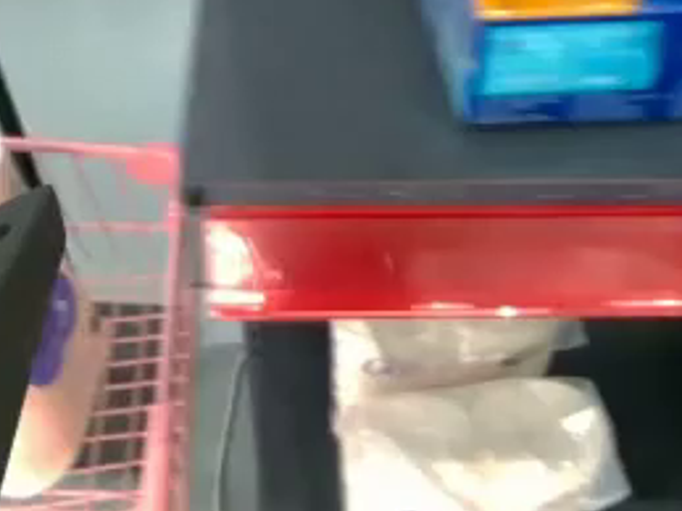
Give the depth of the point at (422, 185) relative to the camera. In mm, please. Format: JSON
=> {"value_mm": 293}
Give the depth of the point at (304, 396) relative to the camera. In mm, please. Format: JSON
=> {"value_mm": 733}
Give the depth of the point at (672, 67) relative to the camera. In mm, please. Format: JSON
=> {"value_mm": 303}
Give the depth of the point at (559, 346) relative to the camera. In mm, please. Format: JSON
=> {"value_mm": 615}
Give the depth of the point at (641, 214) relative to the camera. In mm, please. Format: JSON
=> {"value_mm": 294}
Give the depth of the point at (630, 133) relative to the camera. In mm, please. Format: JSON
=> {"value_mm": 316}
